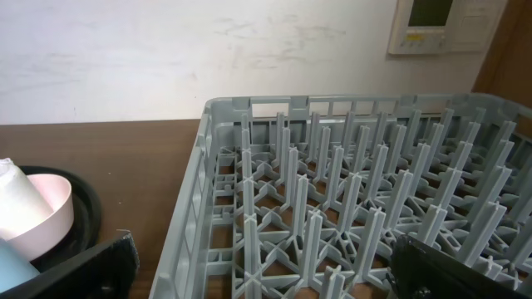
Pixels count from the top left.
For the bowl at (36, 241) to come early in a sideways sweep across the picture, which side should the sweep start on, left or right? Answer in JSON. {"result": "left"}
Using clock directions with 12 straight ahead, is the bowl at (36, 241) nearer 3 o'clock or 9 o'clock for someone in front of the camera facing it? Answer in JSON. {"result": "3 o'clock"}
